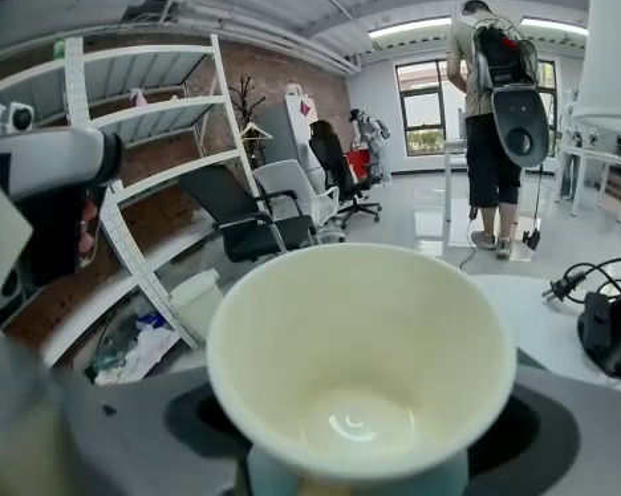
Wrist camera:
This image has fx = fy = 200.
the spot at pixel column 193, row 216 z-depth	167cm
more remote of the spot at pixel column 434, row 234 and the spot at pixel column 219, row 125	The spot at pixel column 219, row 125
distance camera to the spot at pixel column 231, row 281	146cm
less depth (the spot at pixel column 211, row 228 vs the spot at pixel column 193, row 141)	The spot at pixel column 211, row 228
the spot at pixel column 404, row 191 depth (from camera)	294cm
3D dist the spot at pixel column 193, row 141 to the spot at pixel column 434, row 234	243cm
